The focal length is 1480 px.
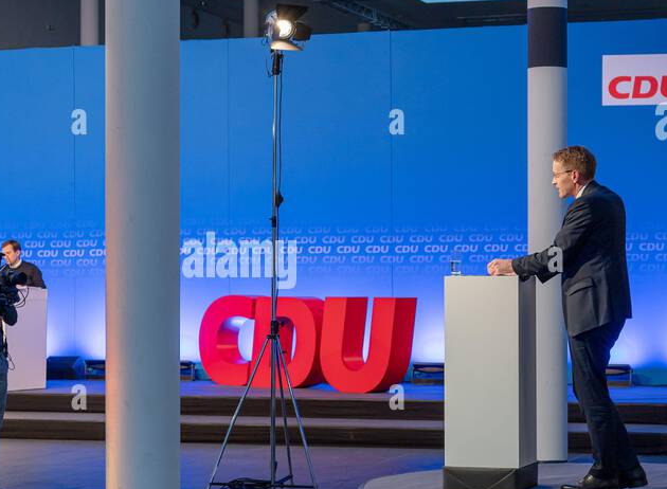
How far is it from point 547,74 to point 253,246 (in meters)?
6.69

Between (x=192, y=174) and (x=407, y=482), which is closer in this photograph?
(x=407, y=482)

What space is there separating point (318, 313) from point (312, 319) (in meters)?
0.32

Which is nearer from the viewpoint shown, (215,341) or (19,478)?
(19,478)

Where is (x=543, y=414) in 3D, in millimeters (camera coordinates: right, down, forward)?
(1383, 1122, 9818)

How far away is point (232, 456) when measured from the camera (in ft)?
39.9

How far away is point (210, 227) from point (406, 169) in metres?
2.27

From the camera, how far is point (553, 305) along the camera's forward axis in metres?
10.2

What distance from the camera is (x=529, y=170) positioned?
10.2 m

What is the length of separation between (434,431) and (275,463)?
8.36ft

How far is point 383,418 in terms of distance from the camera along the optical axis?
13.6 m

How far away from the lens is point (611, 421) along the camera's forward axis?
709 centimetres

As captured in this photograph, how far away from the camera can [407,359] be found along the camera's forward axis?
575 inches

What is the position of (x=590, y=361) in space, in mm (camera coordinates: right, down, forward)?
(1212, 555, 7066)

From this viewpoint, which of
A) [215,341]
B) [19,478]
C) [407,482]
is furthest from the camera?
[215,341]

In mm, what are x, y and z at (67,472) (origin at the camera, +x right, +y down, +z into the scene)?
(-2008, 1722, 11009)

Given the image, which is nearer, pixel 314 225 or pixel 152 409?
pixel 152 409

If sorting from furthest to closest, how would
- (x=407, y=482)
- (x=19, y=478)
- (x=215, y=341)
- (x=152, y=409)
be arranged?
(x=215, y=341) > (x=19, y=478) > (x=407, y=482) > (x=152, y=409)

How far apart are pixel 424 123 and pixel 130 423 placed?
1072cm

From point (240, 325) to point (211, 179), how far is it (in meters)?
1.83

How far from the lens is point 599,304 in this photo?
7.04 m

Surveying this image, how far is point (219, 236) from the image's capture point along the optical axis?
646 inches

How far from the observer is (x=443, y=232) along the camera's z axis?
15.9 meters
